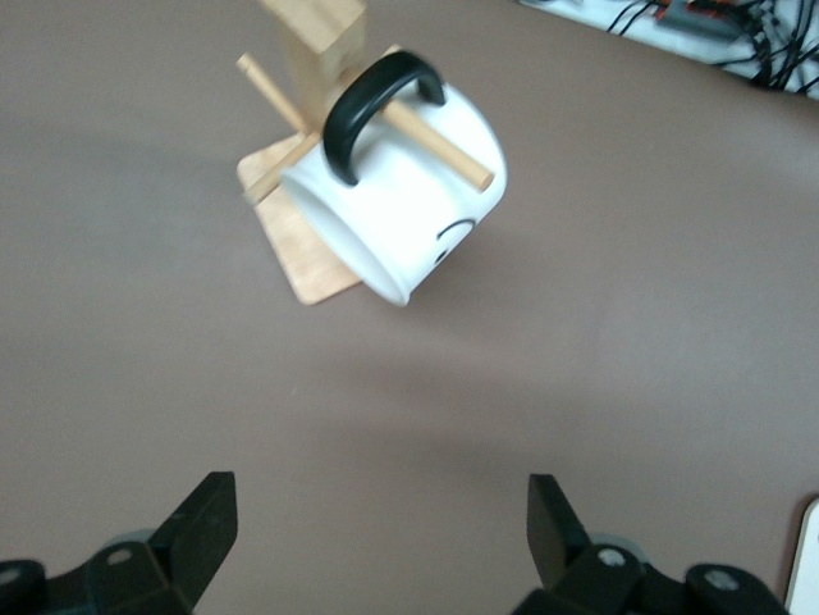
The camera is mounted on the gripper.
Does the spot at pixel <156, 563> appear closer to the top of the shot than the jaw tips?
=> no
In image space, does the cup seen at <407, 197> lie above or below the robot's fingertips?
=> above
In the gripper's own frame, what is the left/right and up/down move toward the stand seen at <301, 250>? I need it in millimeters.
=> left: 104 millimeters, up: 95 millimeters
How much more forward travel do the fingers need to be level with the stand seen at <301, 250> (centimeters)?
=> 34.9 centimeters
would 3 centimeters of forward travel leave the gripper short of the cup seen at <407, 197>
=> yes
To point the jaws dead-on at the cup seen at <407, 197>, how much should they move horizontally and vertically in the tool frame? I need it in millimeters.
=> right: 7 millimeters, up: 109 millimeters
